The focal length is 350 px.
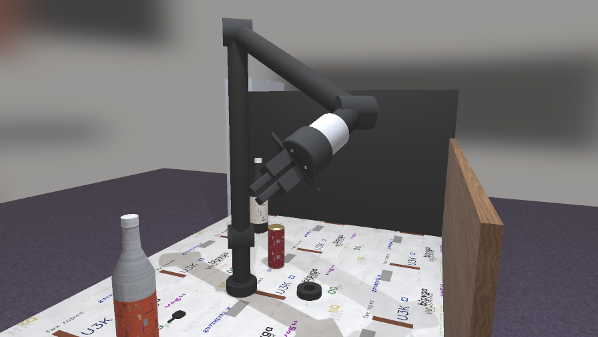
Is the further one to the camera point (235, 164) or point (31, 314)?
point (31, 314)

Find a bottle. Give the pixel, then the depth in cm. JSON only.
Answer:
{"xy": [255, 209], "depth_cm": 142.0}

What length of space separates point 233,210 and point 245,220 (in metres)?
0.040

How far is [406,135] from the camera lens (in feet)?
4.766

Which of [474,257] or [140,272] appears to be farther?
[140,272]

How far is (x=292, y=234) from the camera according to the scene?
1428mm

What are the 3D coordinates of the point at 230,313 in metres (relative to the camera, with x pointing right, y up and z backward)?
(-0.170, -0.359, -0.877)

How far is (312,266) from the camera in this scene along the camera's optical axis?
1.141m

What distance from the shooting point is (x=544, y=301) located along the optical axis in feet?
7.495

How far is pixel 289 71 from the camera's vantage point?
28.93 inches

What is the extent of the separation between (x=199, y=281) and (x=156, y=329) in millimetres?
337

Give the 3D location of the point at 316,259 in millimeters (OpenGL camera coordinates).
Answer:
(60, -307, -1192)

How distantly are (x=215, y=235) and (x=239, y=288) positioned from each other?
506mm

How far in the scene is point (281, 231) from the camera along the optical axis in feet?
3.621

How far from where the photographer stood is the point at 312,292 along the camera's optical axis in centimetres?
94.3

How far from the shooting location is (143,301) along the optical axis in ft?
2.167

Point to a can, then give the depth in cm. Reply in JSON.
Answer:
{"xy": [275, 246], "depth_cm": 110.3}

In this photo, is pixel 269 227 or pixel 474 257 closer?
pixel 474 257

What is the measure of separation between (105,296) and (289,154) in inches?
29.12
